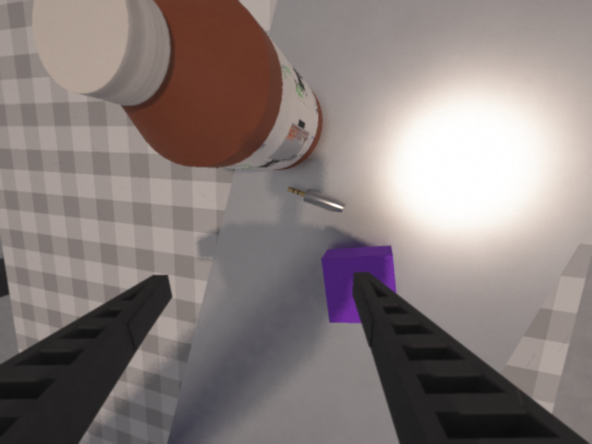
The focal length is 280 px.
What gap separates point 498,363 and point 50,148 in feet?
1.33

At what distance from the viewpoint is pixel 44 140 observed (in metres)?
0.26

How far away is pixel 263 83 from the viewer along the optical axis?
0.10 meters

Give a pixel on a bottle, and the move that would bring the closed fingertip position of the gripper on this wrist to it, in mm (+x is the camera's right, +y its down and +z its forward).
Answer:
(184,78), offset (-20, -64, -15)

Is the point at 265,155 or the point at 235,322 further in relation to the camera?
the point at 235,322

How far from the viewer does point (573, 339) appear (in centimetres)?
91.4

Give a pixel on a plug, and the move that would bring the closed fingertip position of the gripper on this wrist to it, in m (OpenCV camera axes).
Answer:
(320, 200), offset (0.028, -0.036, 0.090)

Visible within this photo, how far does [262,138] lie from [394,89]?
108 millimetres

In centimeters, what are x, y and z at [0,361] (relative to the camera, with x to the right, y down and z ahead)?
(-200.3, 94.4, 188.1)

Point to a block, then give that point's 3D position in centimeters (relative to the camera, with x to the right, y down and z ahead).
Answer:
(342,277), at (3.0, 3.5, 17.6)

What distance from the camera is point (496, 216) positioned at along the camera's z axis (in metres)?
0.17

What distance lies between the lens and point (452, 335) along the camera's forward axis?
0.611 ft

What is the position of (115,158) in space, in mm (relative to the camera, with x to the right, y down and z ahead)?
(-158, -55, 242)

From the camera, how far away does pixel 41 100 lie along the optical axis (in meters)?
0.26

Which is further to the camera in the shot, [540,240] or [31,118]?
[31,118]

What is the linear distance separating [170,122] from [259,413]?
25.3 centimetres

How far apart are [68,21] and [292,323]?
206 millimetres

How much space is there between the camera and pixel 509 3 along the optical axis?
14.9cm

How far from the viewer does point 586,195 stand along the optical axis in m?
0.15
